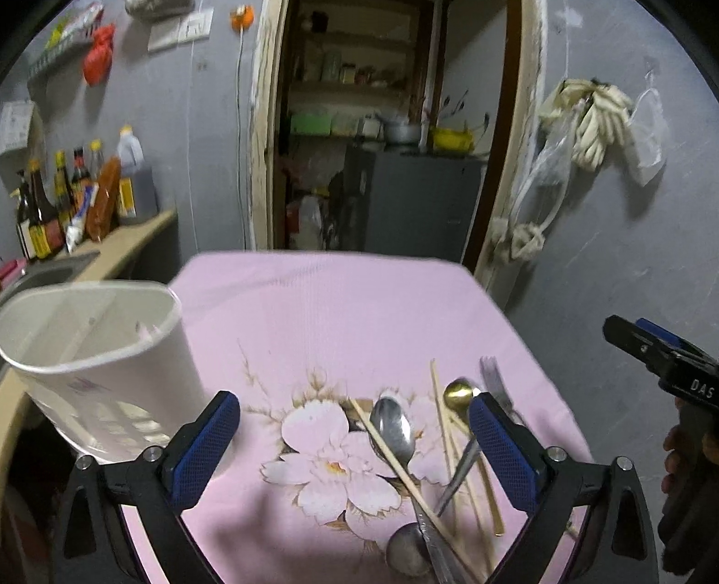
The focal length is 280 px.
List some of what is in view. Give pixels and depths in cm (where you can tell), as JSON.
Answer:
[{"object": "pink flowered tablecloth", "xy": [322, 316], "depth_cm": 31.6}, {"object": "open doorway", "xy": [382, 132]}, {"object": "silver spoon", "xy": [394, 430], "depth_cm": 19.9}, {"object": "counter", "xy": [130, 242], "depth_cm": 43.9}, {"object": "ladle", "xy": [405, 550], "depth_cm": 11.8}, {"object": "gold spoon", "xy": [458, 395], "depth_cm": 23.5}]

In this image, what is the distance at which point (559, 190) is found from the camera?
0.604 m

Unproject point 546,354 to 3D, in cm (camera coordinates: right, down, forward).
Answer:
(58.7, 18.2, 73.0)

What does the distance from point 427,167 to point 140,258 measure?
1.057m

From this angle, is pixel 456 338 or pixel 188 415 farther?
pixel 456 338

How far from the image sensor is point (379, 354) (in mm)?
279

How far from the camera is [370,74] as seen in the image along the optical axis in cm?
149.6

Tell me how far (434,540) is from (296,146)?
6.439 ft

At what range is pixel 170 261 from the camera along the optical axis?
67.6 cm

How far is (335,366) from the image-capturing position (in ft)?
0.841

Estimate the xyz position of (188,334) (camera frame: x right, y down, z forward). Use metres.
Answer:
(-0.179, 0.041, 0.255)

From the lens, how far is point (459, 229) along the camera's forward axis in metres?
1.228

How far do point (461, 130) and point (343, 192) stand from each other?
27.95 inches

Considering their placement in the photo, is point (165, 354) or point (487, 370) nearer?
point (165, 354)

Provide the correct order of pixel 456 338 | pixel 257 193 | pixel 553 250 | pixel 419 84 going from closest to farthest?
pixel 456 338 → pixel 257 193 → pixel 553 250 → pixel 419 84

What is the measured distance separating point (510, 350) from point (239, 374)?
307mm

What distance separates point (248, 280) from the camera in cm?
35.1

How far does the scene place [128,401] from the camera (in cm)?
9.4
